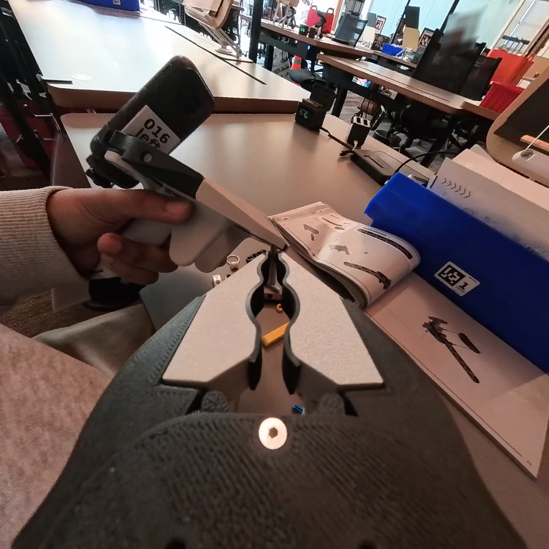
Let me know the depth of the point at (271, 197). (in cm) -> 38.7 cm
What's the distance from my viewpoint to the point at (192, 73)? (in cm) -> 18.2 cm
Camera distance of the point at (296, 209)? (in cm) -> 37.7 cm
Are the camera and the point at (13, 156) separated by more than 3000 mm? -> no
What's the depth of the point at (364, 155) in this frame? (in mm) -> 539 mm
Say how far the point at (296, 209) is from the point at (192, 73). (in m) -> 0.225 m
